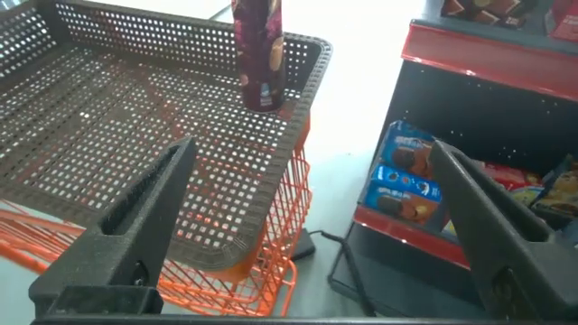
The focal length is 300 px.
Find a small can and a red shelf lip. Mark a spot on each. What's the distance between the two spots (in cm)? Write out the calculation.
Small can: at (249, 21), depth: about 32.6 cm
Red shelf lip: at (538, 70), depth: about 32.3 cm
Difference in the image plane: about 32.4 cm
Depth difference = 32.6 - 32.3 = 0.3 cm
Distance = sqrt(difference in the image plane^2 + depth difference^2) = sqrt(32.4^2 + 0.3^2) = 32.4 cm
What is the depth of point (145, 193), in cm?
9.5
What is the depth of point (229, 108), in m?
0.439
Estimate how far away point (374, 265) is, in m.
1.033
